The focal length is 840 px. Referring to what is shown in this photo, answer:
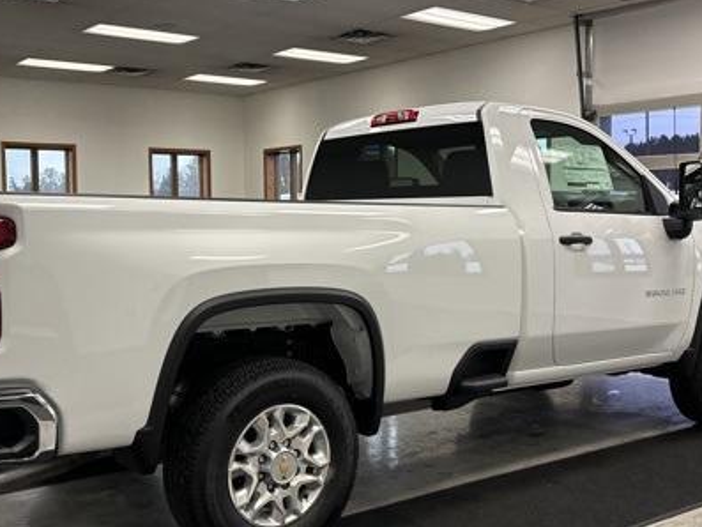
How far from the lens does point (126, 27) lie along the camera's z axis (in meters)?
8.96

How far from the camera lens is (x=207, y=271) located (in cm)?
267

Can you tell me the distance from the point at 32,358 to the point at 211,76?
10.4 m

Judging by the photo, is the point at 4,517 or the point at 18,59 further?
the point at 18,59

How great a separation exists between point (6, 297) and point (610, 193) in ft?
9.94

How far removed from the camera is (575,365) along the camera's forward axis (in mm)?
3984

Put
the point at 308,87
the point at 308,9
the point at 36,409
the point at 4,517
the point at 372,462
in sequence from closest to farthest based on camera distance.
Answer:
the point at 36,409
the point at 4,517
the point at 372,462
the point at 308,9
the point at 308,87

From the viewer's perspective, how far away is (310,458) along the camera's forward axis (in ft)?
9.73

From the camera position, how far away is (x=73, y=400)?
7.94 feet

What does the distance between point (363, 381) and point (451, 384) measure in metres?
0.42

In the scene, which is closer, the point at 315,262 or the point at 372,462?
the point at 315,262

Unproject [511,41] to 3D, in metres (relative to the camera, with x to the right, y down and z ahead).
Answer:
(1.85, -2.56, 9.80)

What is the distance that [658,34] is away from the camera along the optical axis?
26.9 ft

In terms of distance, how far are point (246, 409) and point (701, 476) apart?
2.40 metres

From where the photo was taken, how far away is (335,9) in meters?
8.33

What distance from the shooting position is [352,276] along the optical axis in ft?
9.95

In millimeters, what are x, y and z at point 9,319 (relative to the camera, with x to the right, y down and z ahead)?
(-953, 156, 2297)

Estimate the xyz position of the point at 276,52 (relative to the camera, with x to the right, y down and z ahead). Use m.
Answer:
(-0.93, -2.63, 10.42)

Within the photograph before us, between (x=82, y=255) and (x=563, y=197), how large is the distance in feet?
7.80

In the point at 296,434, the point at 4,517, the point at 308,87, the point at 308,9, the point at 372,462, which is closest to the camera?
the point at 296,434

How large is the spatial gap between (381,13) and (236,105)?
6207 millimetres

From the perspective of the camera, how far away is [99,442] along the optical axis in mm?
2489

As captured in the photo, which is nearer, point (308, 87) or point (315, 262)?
point (315, 262)
